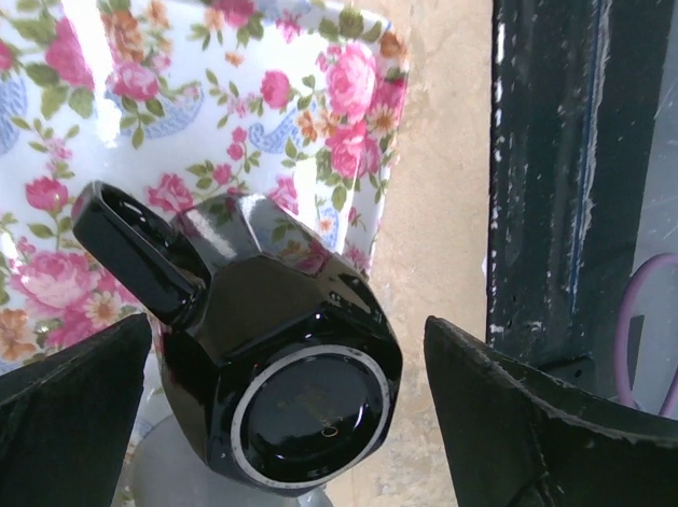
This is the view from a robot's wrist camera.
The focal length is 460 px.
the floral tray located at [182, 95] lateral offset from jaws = 4.6 cm left
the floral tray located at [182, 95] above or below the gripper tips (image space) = above
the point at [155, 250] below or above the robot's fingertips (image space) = above
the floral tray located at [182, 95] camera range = 19.5 cm
